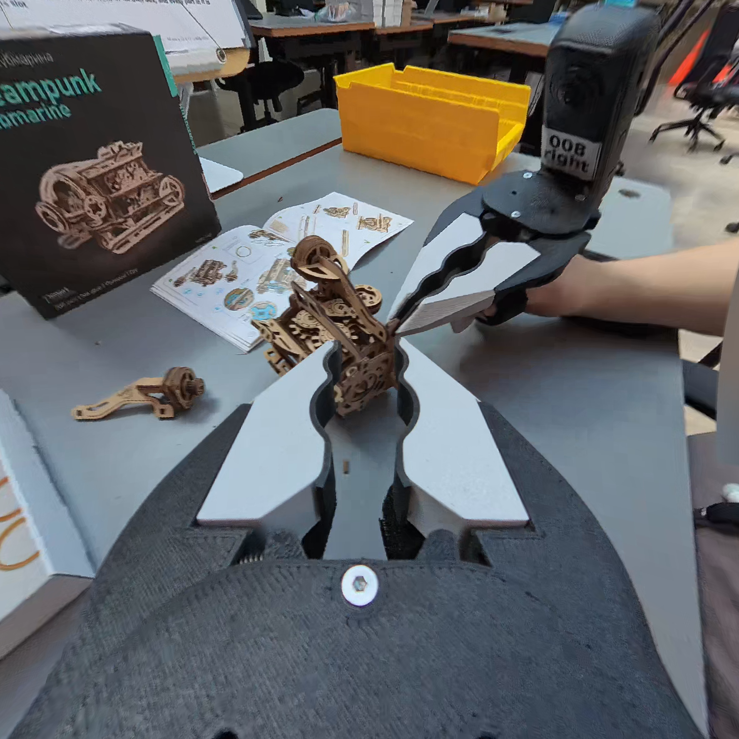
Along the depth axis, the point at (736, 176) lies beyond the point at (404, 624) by 269.9 cm.
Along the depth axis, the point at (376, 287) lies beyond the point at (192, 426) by 11.2 cm.
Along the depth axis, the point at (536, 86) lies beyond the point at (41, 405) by 127.7 cm.
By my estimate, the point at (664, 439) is 23.7 cm from the camera.
